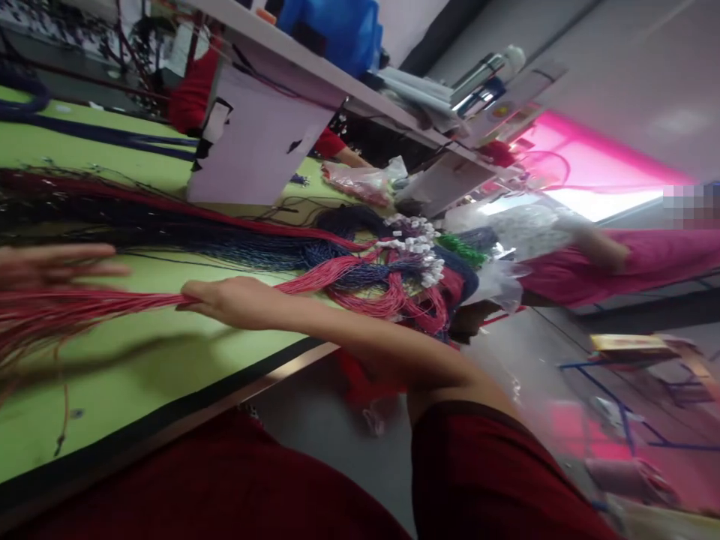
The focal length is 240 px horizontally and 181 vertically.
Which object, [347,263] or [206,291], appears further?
[347,263]

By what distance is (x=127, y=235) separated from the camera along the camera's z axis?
0.289 m

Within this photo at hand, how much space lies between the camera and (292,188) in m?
0.751

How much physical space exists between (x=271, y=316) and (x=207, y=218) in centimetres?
34.6

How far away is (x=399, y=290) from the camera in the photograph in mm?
641

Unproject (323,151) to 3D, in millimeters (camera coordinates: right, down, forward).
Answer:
(-174, -750, 1126)

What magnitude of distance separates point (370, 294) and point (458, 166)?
0.901 meters

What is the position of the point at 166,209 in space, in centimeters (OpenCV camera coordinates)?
(-34.8, -15.0, 35.5)

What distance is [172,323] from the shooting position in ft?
0.894

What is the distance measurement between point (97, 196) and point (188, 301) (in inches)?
13.30

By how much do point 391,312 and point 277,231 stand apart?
0.345 metres

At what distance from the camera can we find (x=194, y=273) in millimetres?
319

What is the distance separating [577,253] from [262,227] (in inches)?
62.66

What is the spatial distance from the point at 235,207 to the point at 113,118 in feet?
1.395

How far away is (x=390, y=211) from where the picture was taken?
1.162m

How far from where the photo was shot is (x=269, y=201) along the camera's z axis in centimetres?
56.4

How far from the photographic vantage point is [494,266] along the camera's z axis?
137.7cm

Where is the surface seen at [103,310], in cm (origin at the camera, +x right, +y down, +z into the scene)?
(-21.4, 4.6, 14.9)

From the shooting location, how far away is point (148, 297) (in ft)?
0.578
